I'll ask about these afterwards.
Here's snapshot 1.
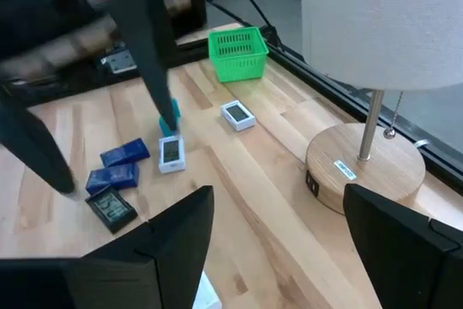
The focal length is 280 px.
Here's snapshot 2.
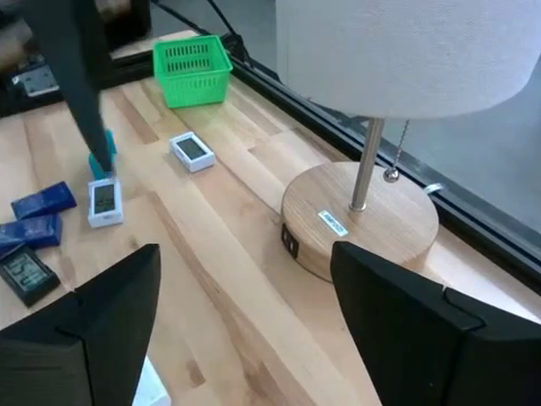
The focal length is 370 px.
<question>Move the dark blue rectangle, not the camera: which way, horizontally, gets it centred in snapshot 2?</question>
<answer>Right</answer>
